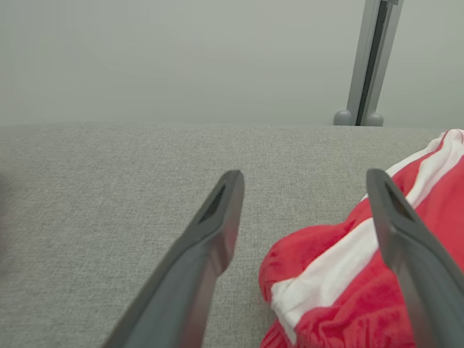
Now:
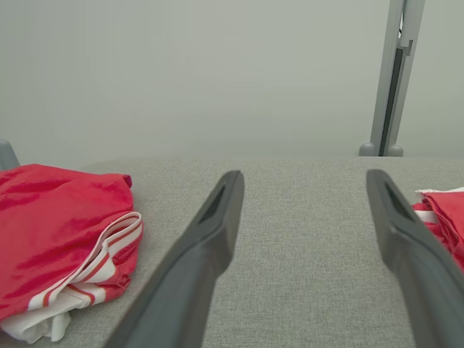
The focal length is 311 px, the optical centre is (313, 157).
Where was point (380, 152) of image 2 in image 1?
[358, 120]
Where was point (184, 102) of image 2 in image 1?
[118, 55]
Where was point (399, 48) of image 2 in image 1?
[384, 0]
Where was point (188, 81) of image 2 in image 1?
[120, 27]
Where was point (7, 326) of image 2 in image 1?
out of view
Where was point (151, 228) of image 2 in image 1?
[13, 235]
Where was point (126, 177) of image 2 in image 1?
out of view
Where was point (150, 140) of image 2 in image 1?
[77, 102]
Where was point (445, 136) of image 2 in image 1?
[430, 104]
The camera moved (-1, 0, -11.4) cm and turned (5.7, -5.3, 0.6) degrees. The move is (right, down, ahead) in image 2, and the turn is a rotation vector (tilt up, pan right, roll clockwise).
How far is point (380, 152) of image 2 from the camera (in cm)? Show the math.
In image 1: (358, 120)
Lens distortion: small
With the camera's turn undone = (358, 120) rotated by (-5.7, 5.3, -0.6) degrees = (387, 150)
Shift in x = 387 − 380 = 7 px, too small to triangulate
Estimated depth ≈ 86.3 cm
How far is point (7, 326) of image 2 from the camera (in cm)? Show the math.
In image 1: out of view, so can't triangulate
Estimated depth ≈ 19.7 cm
